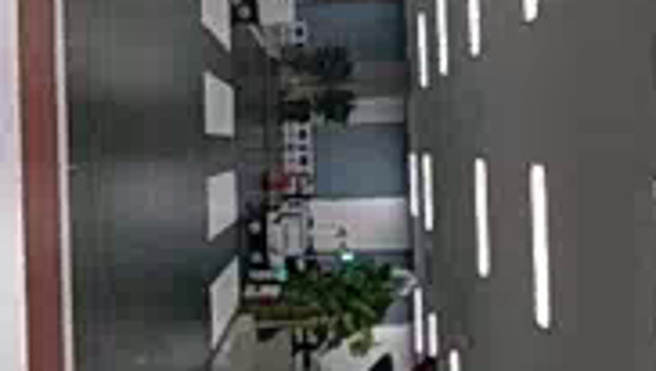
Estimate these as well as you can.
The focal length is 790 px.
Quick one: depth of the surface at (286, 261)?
About 9.91 metres from the camera.
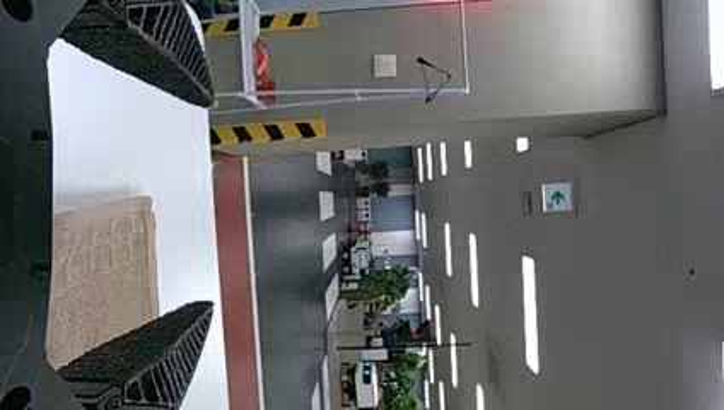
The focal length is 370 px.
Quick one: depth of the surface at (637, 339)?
About 2.36 metres from the camera.
